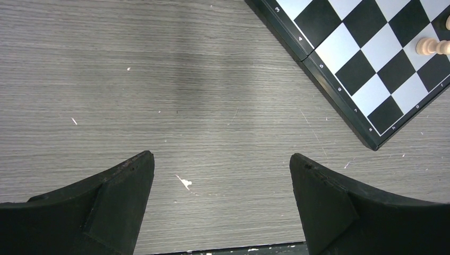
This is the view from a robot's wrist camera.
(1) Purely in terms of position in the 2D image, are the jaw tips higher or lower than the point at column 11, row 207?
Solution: higher
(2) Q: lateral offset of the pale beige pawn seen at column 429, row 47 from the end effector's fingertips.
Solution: right: 0.190 metres
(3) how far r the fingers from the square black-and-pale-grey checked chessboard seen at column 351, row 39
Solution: about 0.160 metres
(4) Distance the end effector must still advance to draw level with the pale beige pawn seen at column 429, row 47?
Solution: about 0.109 metres
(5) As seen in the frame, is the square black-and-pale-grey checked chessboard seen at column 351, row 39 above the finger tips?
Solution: yes
